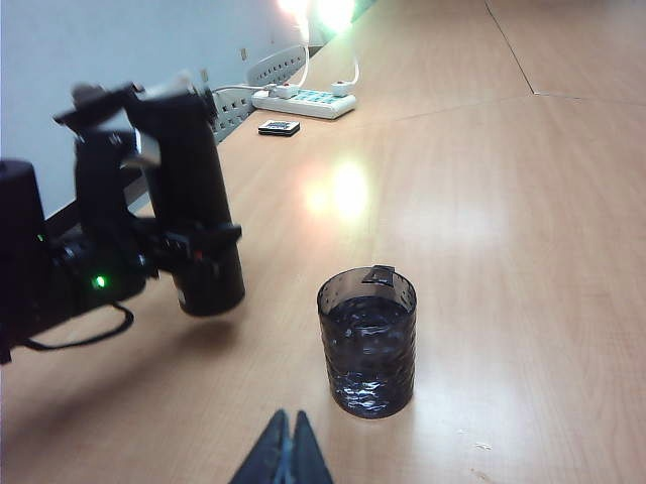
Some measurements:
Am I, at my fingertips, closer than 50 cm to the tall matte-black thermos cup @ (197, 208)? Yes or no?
Yes.
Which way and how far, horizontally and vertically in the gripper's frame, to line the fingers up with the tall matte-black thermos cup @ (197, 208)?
Left 11.2 cm; down 10.3 cm.
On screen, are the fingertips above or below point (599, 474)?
Above.
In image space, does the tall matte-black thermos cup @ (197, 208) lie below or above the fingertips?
Above.
